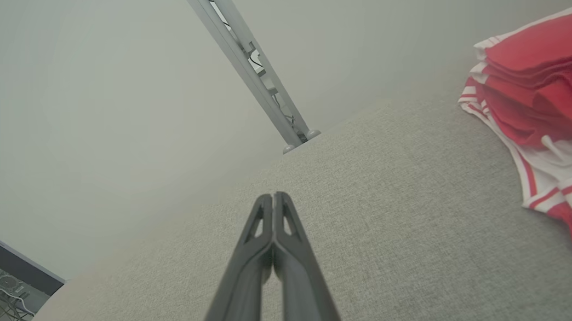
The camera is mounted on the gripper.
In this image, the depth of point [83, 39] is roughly 568 mm.
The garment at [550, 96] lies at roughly 165 mm from the camera.
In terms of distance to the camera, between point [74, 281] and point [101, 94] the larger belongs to point [101, 94].
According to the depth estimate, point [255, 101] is 669 mm from the camera.
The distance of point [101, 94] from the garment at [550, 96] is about 762 mm.
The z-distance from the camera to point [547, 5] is 595 mm.
